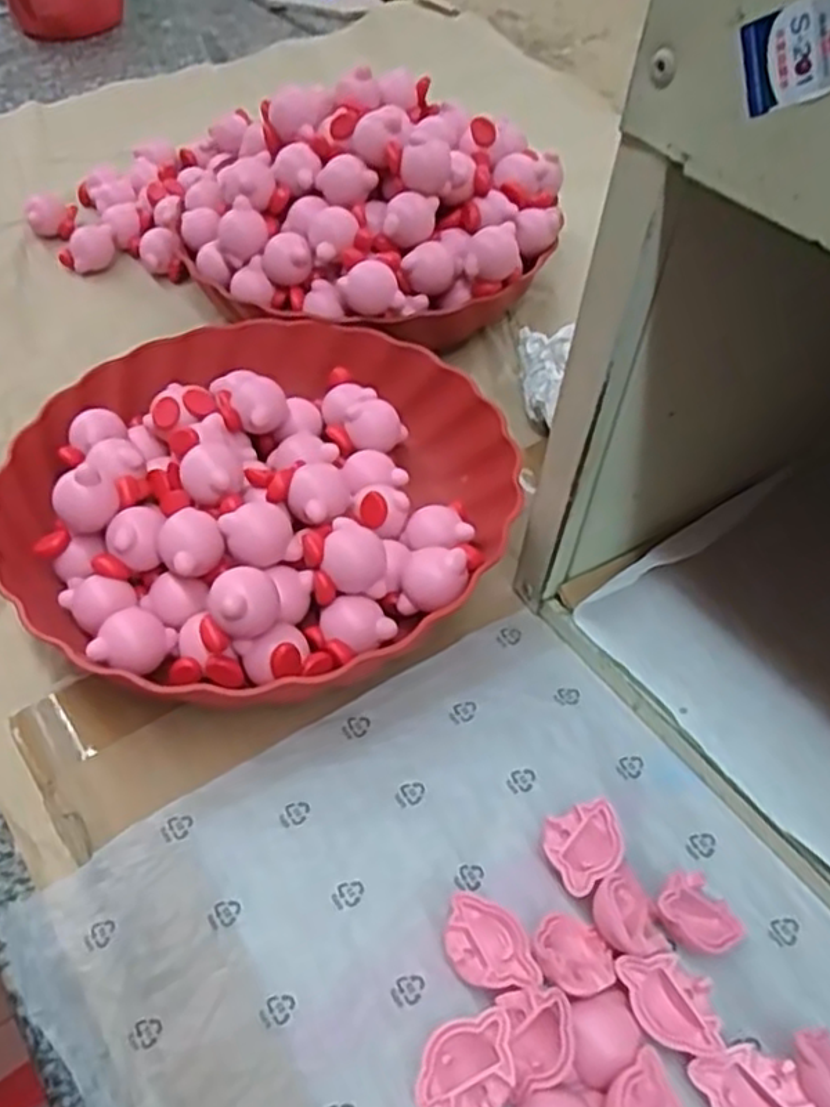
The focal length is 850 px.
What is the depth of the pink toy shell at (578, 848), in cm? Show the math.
Edges: (550, 817), (588, 895)
True size ≈ 3.3 cm
Apparent size = √((588 - 550)² + (895 - 817)²) = 87 px
Depth = focal length · true size / apparent size = 850 · 3.3 / 87 = 32.2 cm
